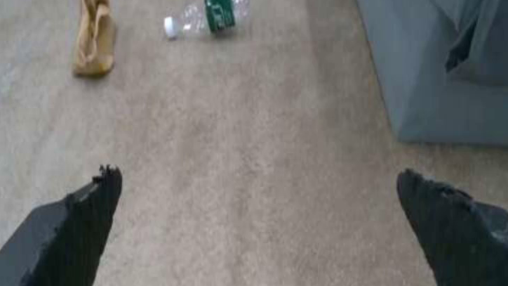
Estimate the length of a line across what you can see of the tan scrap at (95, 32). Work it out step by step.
Real size ≈ 7.3 cm
Opposite edges: (78, 31), (115, 34)
Size in the image = √((115 - 78)² + (34 - 31)²) = 37 px
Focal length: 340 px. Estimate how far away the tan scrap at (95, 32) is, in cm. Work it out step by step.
Distance from the camera = focal length · real size / size in the image = 340 · 7.3 / 37 = 67.1 cm
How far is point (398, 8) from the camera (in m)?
0.527
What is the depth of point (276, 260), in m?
0.452
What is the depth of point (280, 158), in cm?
54.3
